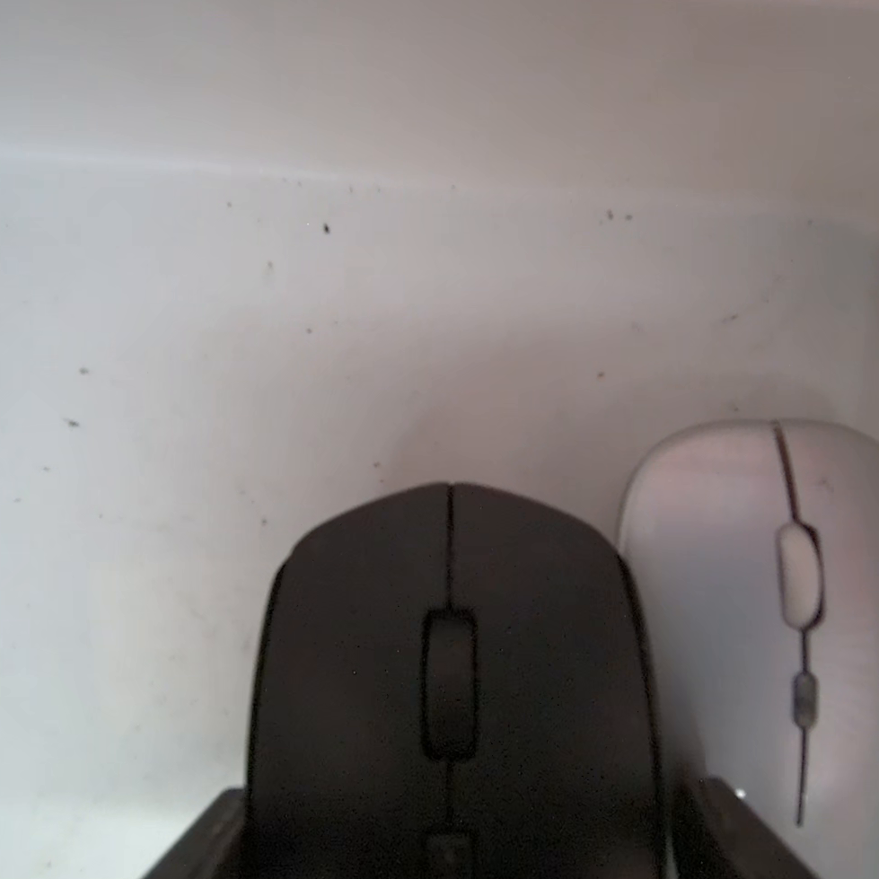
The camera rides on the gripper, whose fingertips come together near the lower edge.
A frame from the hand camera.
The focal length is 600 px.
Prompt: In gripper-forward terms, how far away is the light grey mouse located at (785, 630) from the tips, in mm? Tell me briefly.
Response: Something like 15 mm.

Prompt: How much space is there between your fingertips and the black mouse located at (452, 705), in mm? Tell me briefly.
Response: roughly 31 mm

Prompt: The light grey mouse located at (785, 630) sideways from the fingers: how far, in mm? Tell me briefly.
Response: It's 51 mm right.

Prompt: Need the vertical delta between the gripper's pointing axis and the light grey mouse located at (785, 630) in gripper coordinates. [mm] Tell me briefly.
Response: It's 26 mm up.

